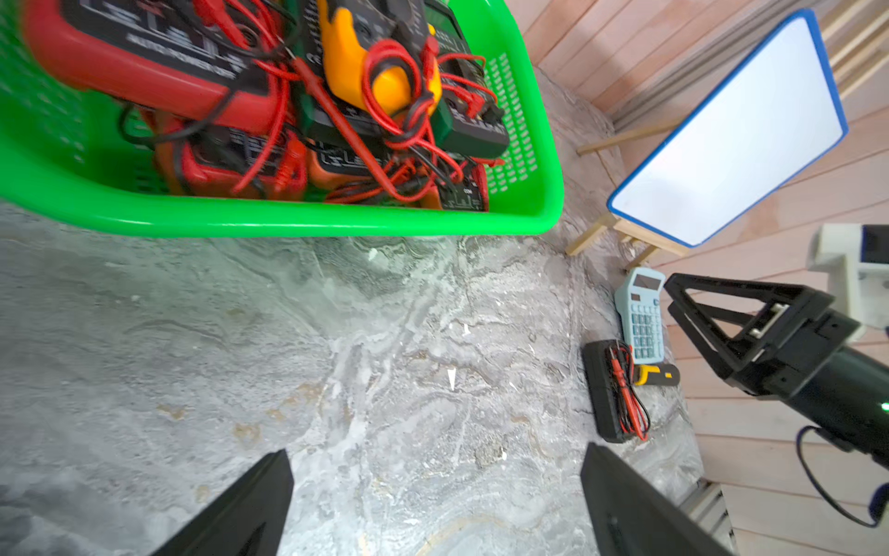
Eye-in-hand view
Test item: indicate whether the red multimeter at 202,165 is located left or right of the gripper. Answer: left
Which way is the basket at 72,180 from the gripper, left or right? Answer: left
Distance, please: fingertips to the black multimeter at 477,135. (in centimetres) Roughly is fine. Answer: 22
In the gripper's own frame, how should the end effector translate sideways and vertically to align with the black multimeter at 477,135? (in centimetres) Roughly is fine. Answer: right by 3 and up by 7
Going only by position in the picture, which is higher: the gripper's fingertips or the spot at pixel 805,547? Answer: the gripper's fingertips
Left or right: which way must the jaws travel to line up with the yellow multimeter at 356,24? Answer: left
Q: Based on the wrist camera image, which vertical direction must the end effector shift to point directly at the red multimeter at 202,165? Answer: up
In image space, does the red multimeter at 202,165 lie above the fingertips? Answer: yes
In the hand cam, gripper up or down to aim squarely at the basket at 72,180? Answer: up
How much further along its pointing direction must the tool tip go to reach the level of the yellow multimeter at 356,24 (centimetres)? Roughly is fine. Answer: 14
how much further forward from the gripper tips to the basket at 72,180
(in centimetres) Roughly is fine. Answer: 5
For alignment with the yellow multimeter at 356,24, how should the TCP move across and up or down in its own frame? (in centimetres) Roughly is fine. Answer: left by 4 and up by 13
